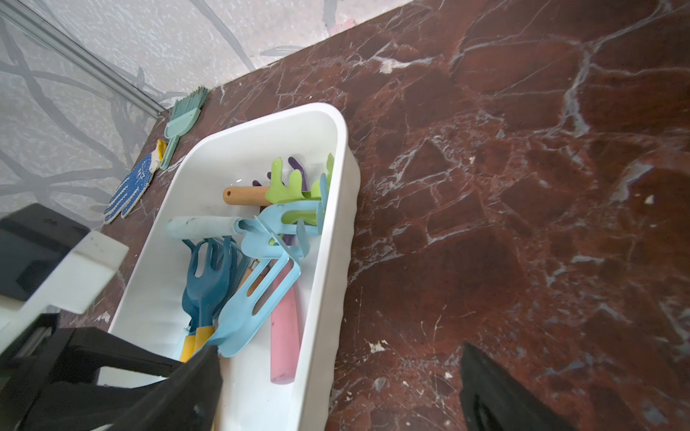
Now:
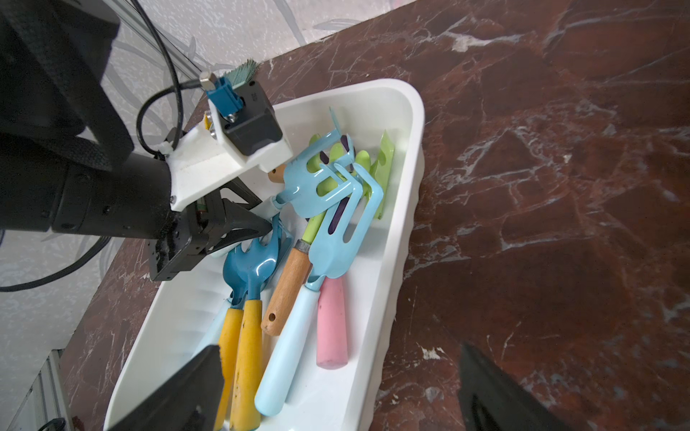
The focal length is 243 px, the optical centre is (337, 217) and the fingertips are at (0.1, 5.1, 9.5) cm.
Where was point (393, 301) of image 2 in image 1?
[339, 304]
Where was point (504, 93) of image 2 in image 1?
[422, 107]
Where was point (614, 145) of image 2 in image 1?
[504, 146]
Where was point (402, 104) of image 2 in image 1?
[331, 124]
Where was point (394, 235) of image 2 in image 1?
[324, 246]
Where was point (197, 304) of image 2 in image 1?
[157, 337]
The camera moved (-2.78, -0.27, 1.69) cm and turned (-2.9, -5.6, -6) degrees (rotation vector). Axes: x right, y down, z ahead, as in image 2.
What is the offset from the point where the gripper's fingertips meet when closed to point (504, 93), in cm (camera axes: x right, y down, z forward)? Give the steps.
Same point in image 1: (422, 107)
Lens distortion: small
Corrected for the turn = (422, 107) rotated by (2.9, 5.6, 6) degrees = (465, 98)
Disparity in x = 465 − 504 = -39 px
Pixels from centre = 465 − 337 = 128 px
Depth = (focal length × move right − pixels from centre × move ahead) ÷ disparity = (243 × (-2.78) − 128 × 1.69) ÷ (-39) = (-675.54 − 216.32) ÷ (-39) = -891.86 ÷ (-39) = 22.9 cm
Right of the camera ≈ 15.8 cm
Down from the camera ≈ -10.9 cm
Offset = (right, down, depth) − fingertips = (15.8, -10.9, 22.9) − (0.1, 5.1, 9.5) = (15.7, -16.0, 13.4) cm
Between the fingers? no
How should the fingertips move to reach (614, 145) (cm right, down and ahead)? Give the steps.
Same point in image 1: (504, 146)
Lens distortion: small
Corrected for the turn = (504, 146) rotated by (2.9, 5.6, 6) degrees = (553, 147)
Disparity in x = 553 − 614 = -61 px
Pixels from centre = 553 − 337 = 216 px
Depth = (focal length × move right − pixels from centre × move ahead) ÷ disparity = (243 × (-2.78) − 216 × 1.69) ÷ (-61) = (-675.54 − 365.04) ÷ (-61) = -1040.58 ÷ (-61) = 17.1 cm
Right of the camera ≈ 19.6 cm
Down from the camera ≈ -4.7 cm
Offset = (right, down, depth) − fingertips = (19.6, -4.7, 17.1) − (0.1, 5.1, 9.5) = (19.5, -9.8, 7.6) cm
Between the fingers? no
